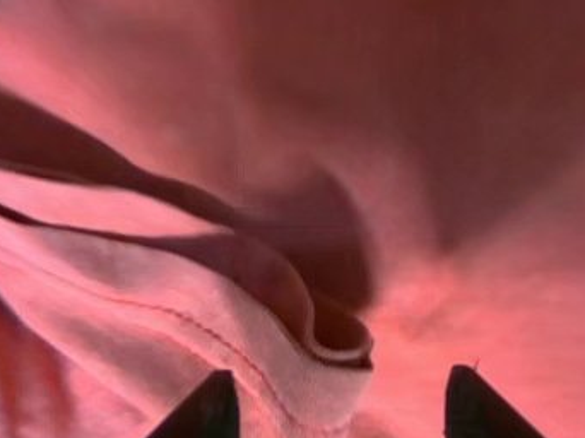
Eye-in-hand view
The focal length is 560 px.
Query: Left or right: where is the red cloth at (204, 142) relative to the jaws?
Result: left
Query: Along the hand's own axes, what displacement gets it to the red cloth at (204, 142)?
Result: left 0.034 metres, then up 0.029 metres, then forward 0.060 metres
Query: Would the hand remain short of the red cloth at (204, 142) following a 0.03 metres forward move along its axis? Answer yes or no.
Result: yes
